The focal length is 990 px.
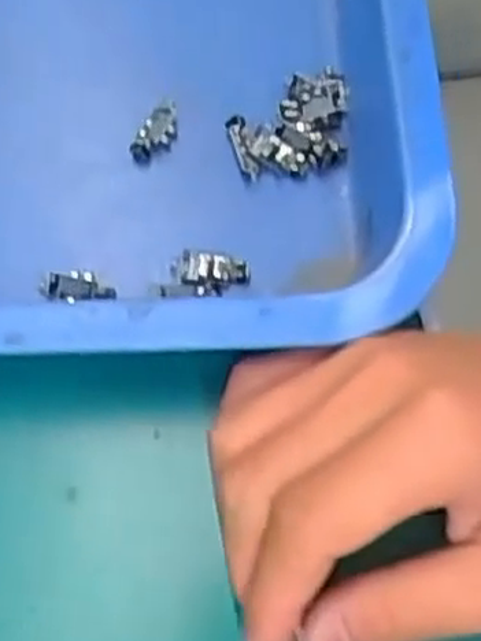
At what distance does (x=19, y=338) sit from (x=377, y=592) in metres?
0.126

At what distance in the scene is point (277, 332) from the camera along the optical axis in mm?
301

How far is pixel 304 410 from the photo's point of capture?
0.926ft

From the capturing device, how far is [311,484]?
26.1 centimetres

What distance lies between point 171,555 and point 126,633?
0.104 ft

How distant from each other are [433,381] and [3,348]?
12.7 cm

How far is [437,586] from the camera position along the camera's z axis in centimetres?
27.4

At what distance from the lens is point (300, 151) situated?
14.20 inches

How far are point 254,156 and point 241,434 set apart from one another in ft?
0.383

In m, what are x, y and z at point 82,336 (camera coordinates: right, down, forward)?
(-0.048, 0.005, 0.298)

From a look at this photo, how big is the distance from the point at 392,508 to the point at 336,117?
0.161m

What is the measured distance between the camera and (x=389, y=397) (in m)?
0.269

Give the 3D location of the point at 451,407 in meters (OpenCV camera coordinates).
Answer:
(0.054, 0.022, 0.258)

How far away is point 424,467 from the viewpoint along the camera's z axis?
25.7 cm

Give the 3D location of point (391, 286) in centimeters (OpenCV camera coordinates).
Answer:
(4.6, -1.1, 30.5)

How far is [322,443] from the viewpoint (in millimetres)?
271

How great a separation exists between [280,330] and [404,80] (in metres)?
0.105

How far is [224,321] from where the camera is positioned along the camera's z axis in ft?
0.985
